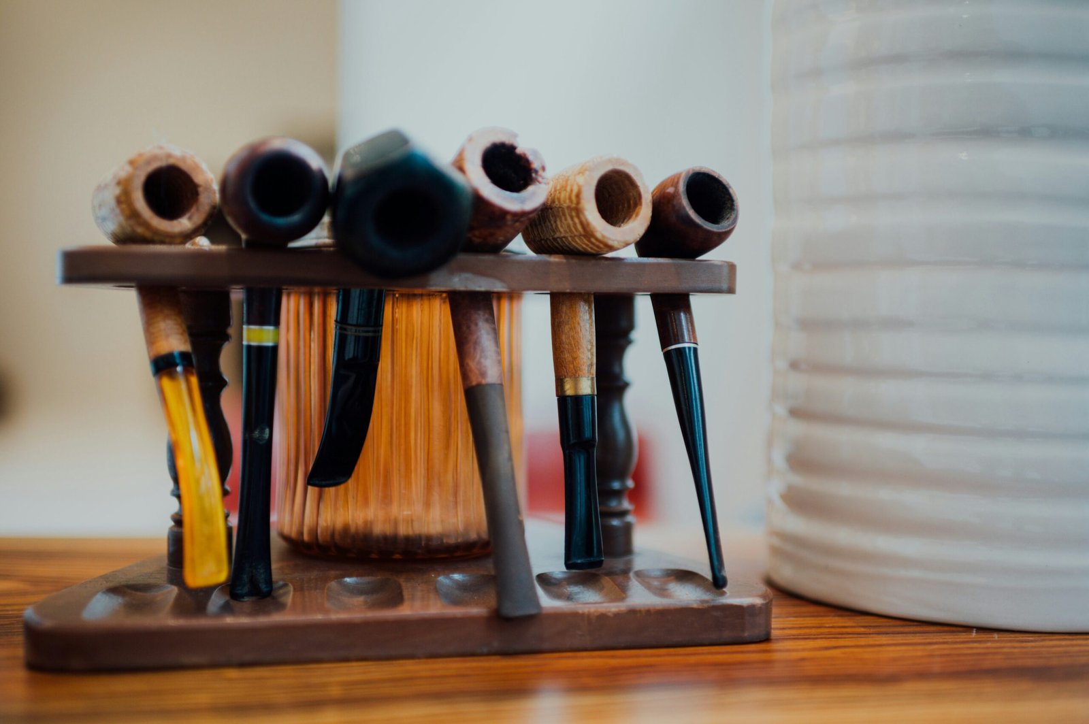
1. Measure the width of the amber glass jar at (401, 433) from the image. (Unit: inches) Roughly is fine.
3 inches
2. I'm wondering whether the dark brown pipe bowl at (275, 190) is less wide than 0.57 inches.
nope
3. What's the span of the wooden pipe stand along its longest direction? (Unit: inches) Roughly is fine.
9 inches
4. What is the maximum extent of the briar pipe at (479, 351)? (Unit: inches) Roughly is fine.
6 inches
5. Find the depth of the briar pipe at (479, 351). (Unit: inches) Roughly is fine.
18 inches
